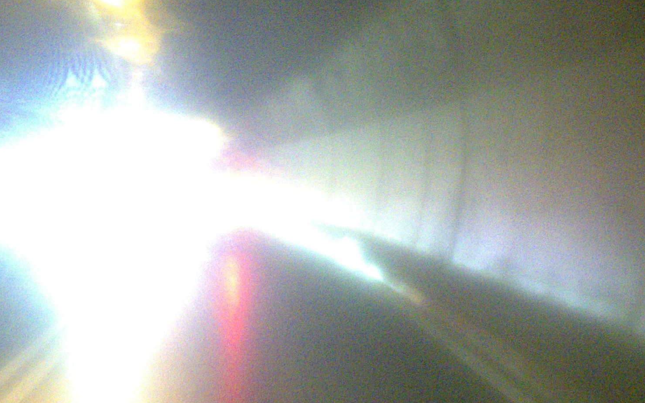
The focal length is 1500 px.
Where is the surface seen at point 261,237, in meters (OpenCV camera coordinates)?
(-1.22, 0.72, 30.27)

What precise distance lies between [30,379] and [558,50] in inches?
333

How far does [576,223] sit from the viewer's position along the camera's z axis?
1606 centimetres

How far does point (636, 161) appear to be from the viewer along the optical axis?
45.9 ft

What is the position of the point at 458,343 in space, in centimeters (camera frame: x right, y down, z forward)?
(125, 130, 1385)

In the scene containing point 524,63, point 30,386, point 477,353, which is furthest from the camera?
point 524,63

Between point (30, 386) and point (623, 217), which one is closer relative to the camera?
point (30, 386)

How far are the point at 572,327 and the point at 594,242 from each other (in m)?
1.15

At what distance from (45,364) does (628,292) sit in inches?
209

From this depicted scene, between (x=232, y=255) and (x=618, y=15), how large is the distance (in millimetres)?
17357

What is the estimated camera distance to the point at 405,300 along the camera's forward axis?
1833 centimetres

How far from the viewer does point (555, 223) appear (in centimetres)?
1729

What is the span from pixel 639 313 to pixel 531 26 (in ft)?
19.3

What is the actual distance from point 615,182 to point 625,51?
1.26 m

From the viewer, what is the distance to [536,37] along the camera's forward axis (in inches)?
712

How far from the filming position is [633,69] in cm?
1368

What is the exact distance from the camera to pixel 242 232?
30240 millimetres

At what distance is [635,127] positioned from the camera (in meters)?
14.3

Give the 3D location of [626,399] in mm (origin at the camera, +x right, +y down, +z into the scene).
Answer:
(1889, 1221, 9388)

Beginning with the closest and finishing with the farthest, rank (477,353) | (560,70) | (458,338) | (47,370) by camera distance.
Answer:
(47,370) → (477,353) → (458,338) → (560,70)

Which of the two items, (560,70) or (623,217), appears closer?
(623,217)

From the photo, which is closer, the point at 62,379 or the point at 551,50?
the point at 62,379

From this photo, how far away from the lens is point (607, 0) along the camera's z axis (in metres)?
14.7
